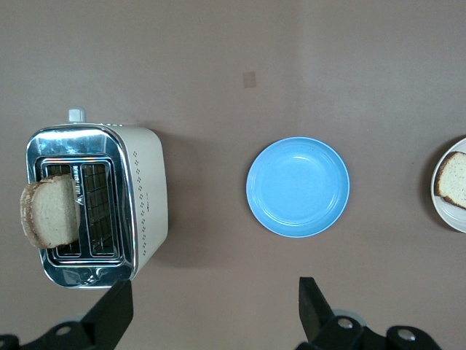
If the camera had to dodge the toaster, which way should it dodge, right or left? right
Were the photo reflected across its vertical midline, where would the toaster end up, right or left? right
